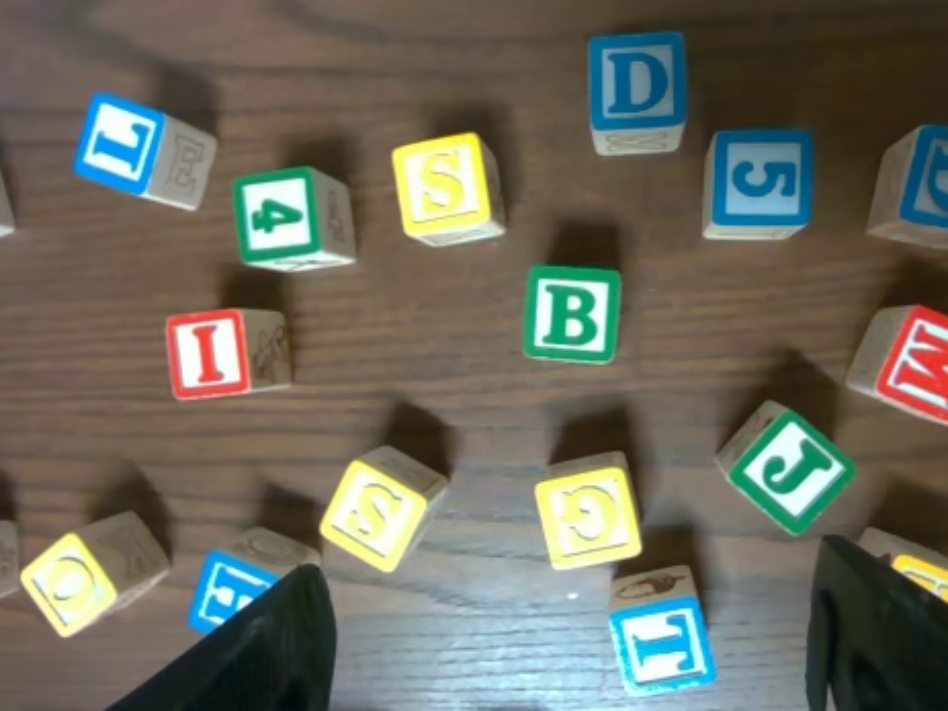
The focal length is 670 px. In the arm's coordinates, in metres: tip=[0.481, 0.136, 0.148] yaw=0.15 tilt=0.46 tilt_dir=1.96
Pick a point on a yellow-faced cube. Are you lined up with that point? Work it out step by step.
Yellow-faced cube: pixel (584, 490)
Where the gripper would land: (598, 478)
Offset right in the picture ≈ -0.005 m
Offset up in the picture ≈ -0.004 m
Picture right, in the arm's axes = (cos(yaw), sin(yaw)) = (cos(0.15), sin(0.15)) = (0.989, 0.149)
Picture up, in the arm's axes = (-sin(yaw), cos(yaw)) = (-0.149, 0.989)
Move = offset right · picture right + offset up · picture up = -0.005 · (0.989, 0.149) + (-0.004) · (-0.149, 0.989) = (-0.004, -0.005) m
New position = tip + move = (0.481, 0.136) + (-0.004, -0.005) = (0.477, 0.131) m
Distance to move = √((-0.004)² + (-0.005)²) = 0.006 m
Lined up (within 0.02 m)? 0.006 < 0.02, so yes
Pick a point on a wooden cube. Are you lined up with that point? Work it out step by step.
Wooden cube: pixel (101, 566)
Where the gripper would land: (598, 478)
Offset right in the picture ≈ -0.182 m
Offset up in the picture ≈ -0.037 m
Picture right, in the arm's axes = (cos(yaw), sin(yaw)) = (cos(0.15), sin(0.15)) = (0.989, 0.149)
Picture up, in the arm's axes = (-sin(yaw), cos(yaw)) = (-0.149, 0.989)
Move = offset right · picture right + offset up · picture up = -0.182 · (0.989, 0.149) + (-0.037) · (-0.149, 0.989) = (-0.174, -0.064) m
New position = tip + move = (0.481, 0.136) + (-0.174, -0.064) = (0.307, 0.072) m
Distance to move = √((-0.174)² + (-0.064)²) = 0.185 m
Lined up (within 0.02 m)? 0.185 ≥ 0.02, so no
